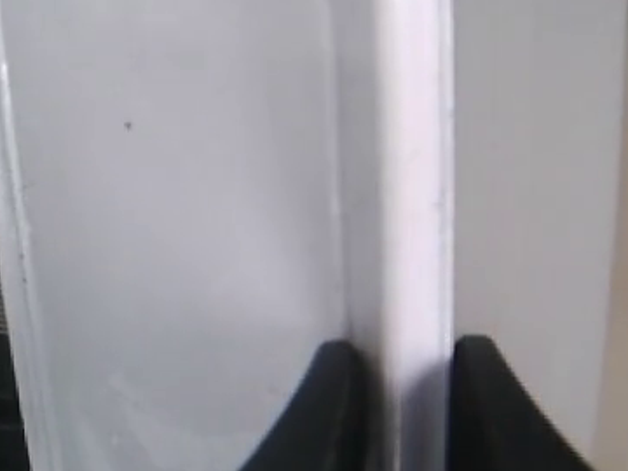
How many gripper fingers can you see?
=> Two
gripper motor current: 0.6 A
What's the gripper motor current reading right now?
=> The gripper motor current is 0.6 A.
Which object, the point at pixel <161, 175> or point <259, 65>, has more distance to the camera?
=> the point at pixel <161, 175>
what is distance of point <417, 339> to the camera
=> 105 millimetres
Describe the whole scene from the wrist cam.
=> A pale, whitish panel-like surface with a raised vertical edge fills most of the view, very close and blurry. Two dark gripper fingers come in from the bottom, one on each side of the bright edge. There's a plain light grey area to the right and a dark strip at the far left.
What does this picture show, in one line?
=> A blurry close-up of dark gripper fingers on either side of the upright edge of a white, panel-like object.
